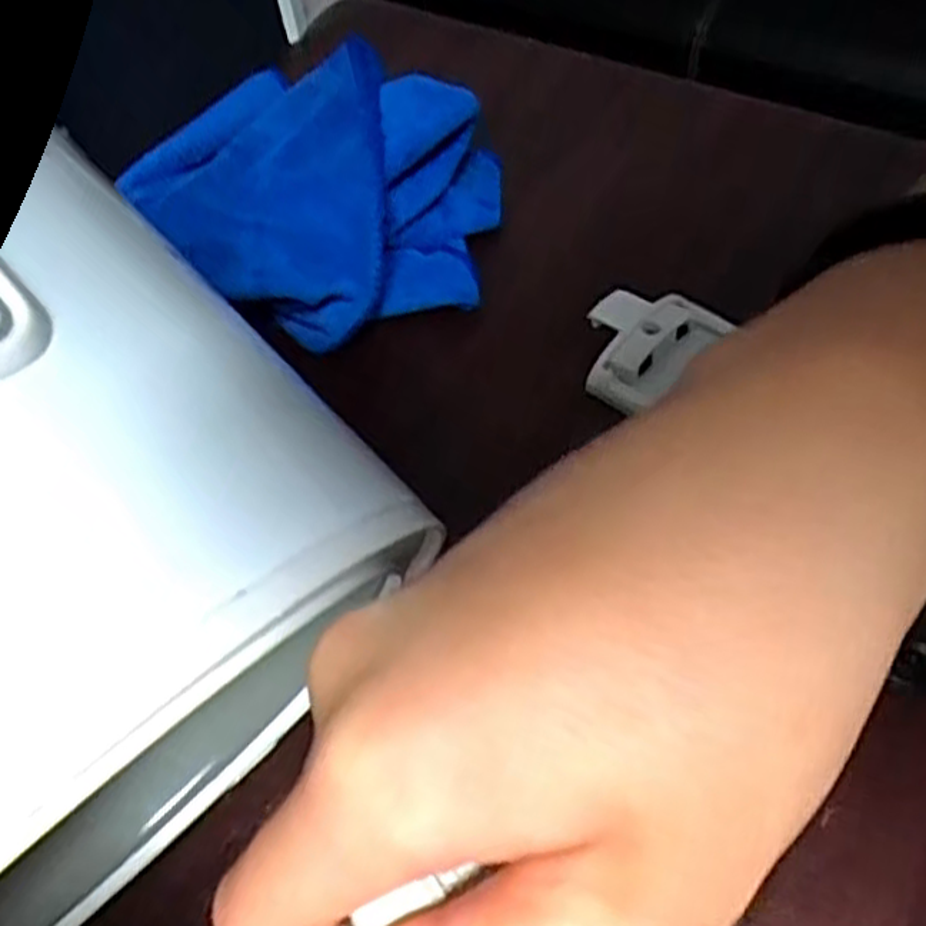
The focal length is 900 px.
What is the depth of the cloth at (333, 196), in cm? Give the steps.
Opposite edges: (141, 216), (479, 102)
Physical size ~ 17.1 cm
Size in pixels = sqrt((479 - 141)**2 + (216 - 102)**2) = 357 px
Depth = focal length * physical size / size in pixels = 900 * 17.1 / 357 = 43.1 cm
